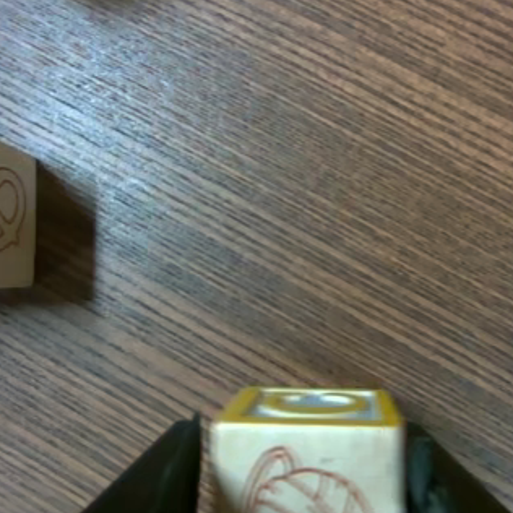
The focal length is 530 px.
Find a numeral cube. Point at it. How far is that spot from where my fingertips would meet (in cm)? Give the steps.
Where the fingertips would meet: at (297, 446), depth ≈ 9.5 cm
Numeral cube: at (306, 442), depth ≈ 7.7 cm
Ahead = object depth − fingertip depth = 7.7 − 9.5 = -1.8 cm
Right of the fingertips ≈ 0.1 cm
Down from the fingertips ≈ -0.7 cm
Distance = √(ahead² + right² + down²) = √((-1.8)² + 0.1² + (-0.7)²) = 1.9 cm
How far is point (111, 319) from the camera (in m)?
0.115
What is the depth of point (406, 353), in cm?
11.0
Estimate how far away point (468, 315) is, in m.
0.109
